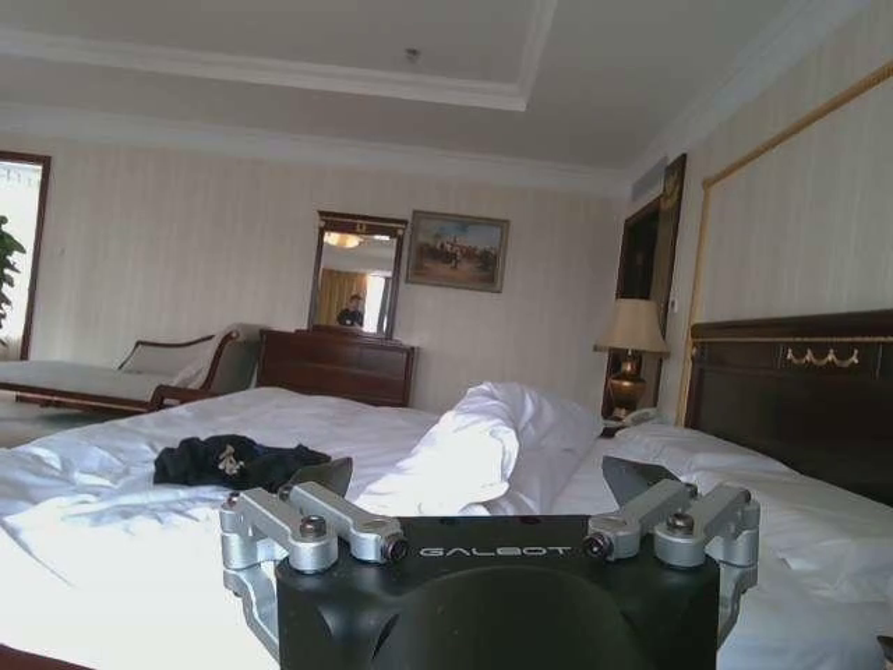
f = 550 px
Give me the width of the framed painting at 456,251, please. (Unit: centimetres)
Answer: Around 76.3 centimetres, I'd say.
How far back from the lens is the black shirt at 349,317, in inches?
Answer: Close to 174.7 inches.
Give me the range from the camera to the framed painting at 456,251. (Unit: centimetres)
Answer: The depth is 443.3 centimetres.
